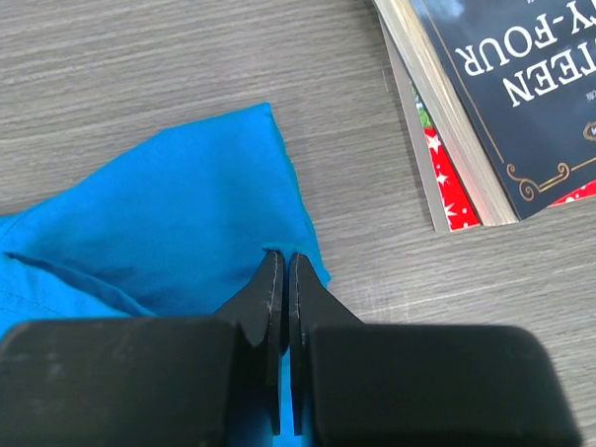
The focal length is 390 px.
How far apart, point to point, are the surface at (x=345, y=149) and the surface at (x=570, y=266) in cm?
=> 13.7 cm
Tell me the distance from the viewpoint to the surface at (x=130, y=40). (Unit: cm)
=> 20.5 cm
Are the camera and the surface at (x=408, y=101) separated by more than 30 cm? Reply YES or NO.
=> NO
